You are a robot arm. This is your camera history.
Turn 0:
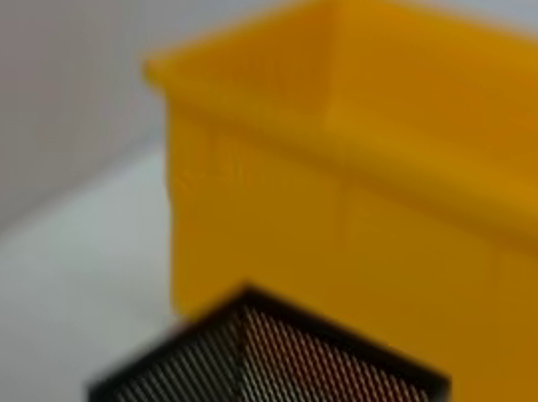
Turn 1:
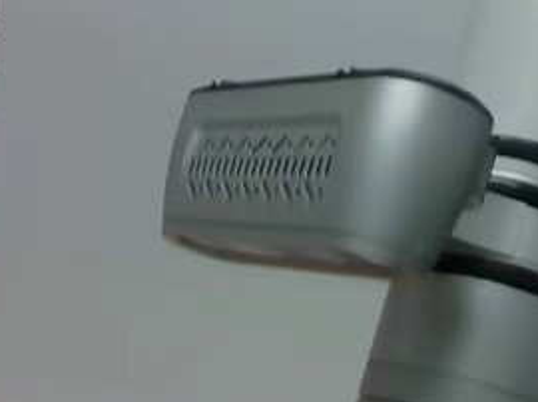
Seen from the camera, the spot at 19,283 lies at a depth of 0.901 m.
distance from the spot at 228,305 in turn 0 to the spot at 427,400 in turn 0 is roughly 0.065 m
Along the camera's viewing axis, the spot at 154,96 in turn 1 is 0.881 m out.
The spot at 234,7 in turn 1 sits 0.870 m from the camera.
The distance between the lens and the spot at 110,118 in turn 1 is 0.887 m.
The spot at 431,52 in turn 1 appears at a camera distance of 0.844 m.
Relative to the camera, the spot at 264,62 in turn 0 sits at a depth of 0.527 m.
